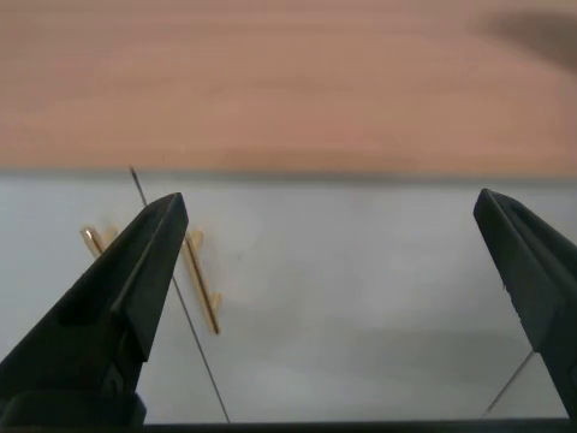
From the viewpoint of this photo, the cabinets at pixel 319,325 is 44.6 centimetres away.
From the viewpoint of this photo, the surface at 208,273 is 38.5 centimetres away.
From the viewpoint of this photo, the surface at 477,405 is 60.5 centimetres away.
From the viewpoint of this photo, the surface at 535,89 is 33.5 centimetres away.
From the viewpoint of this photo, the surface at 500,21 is 49.8 centimetres away.
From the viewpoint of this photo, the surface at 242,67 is 38.7 centimetres away.
